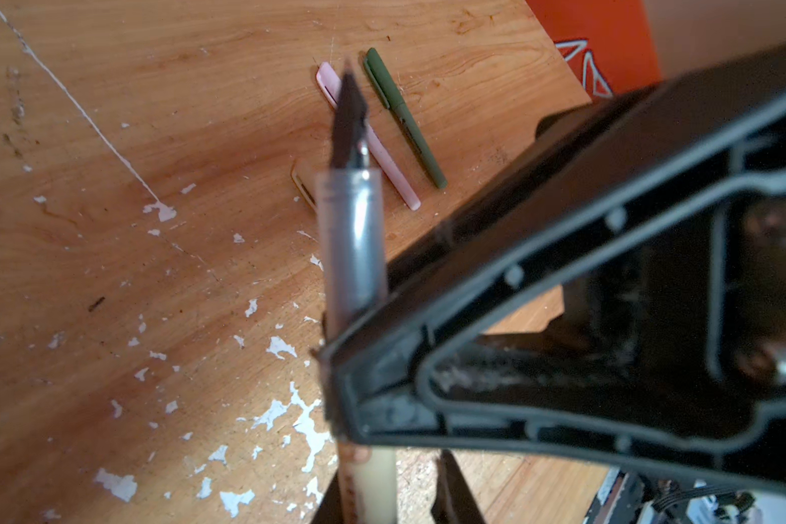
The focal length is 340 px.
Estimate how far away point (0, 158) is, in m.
0.185
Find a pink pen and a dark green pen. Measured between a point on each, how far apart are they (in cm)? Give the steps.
Pink pen: pixel (328, 81), depth ~ 28.4 cm
Dark green pen: pixel (388, 93), depth ~ 31.0 cm
Difference in the image plane ~ 5.1 cm
Depth difference = 31.0 - 28.4 = 2.6 cm
Distance = sqrt(difference in the image plane**2 + depth difference**2) = sqrt(5.1**2 + 2.6**2) = 5.7 cm
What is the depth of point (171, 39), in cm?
24.6
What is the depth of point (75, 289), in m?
0.182
